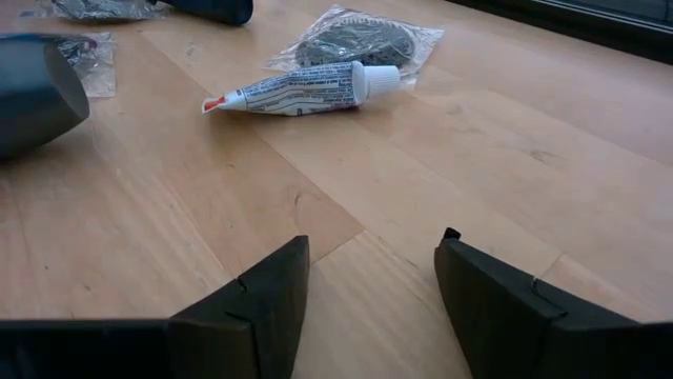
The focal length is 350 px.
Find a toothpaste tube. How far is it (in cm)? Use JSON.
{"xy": [328, 87], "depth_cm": 16.8}
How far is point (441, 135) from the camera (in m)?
0.17
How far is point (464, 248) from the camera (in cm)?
9.5
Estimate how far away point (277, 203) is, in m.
0.13
